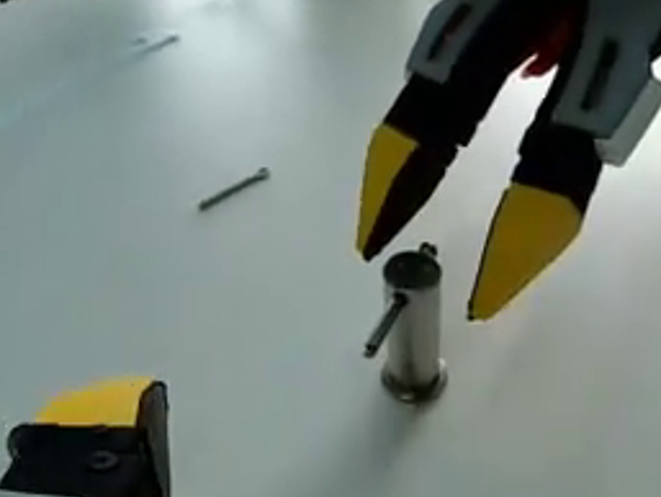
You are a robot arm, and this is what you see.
Of point 546,233 and point 343,480, which is a longer way from the camera?
point 343,480

From point 546,233, how far is point 518,63 in millimetres? Digits only.
69

Quick one: point 518,63 or point 345,266, which is farther out from the camera?
point 345,266

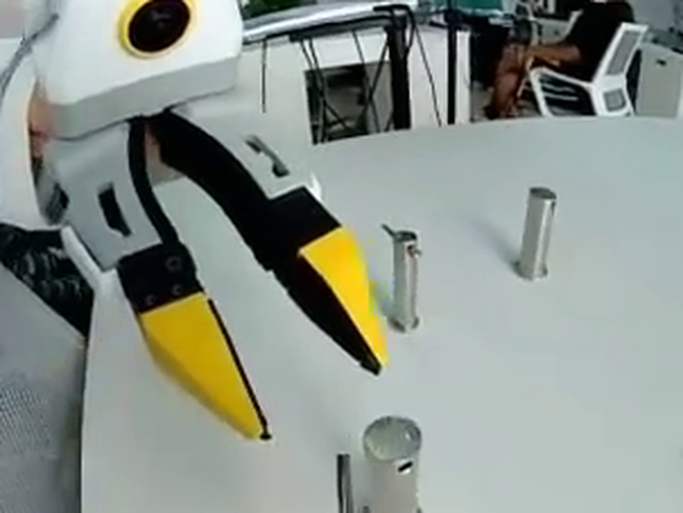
Of the short upright metal pin seen at 390,475 and point 659,96, which is a longer way from the camera?
point 659,96

From point 446,432, how far is the short upright metal pin seen at 390,475 in millimetres? Digits only.
87

Quick one: point 191,272 or point 652,349, which is farther out from the camera?
point 652,349

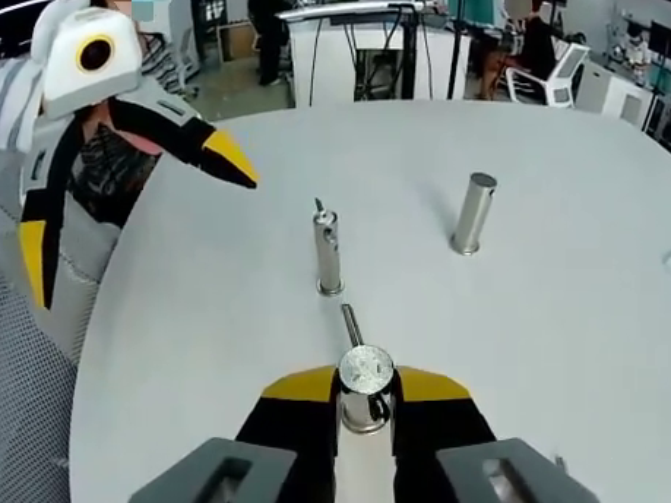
Of point 601,186 and the cotter pin seen at 351,320, which is a longer way from the camera?
point 601,186

From the cotter pin seen at 351,320, how far is point 247,65 in millimetres? Digits only.
5292

Quick one: point 306,394 or point 421,75, which is farther out from the camera?
point 421,75

